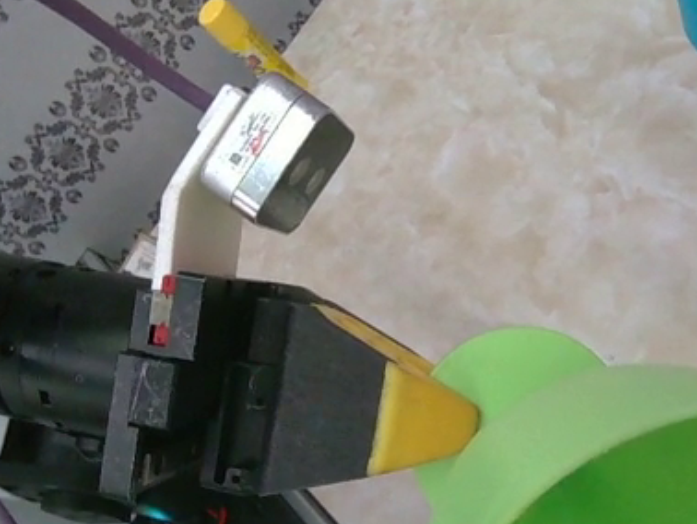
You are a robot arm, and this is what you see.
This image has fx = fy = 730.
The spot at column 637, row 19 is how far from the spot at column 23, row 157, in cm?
51.7 cm
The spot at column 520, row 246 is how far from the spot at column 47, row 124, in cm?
44.8 cm
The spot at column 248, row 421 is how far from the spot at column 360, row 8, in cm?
51.1 cm
